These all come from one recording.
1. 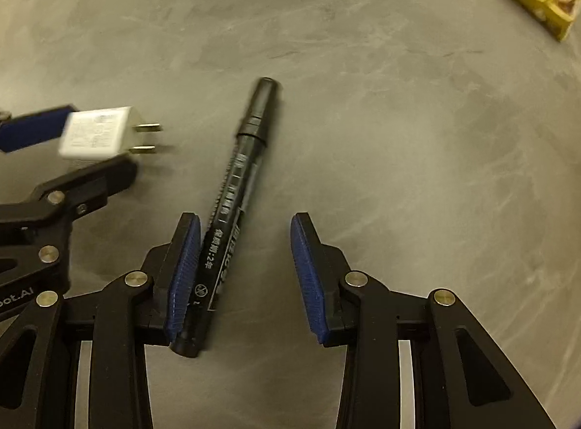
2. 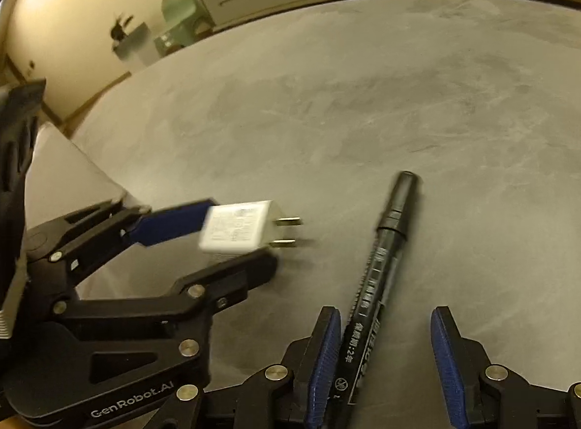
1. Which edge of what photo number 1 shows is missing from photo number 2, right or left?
right
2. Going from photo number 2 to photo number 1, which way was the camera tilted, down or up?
down
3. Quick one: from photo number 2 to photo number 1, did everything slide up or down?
up
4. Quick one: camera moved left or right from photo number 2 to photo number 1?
right
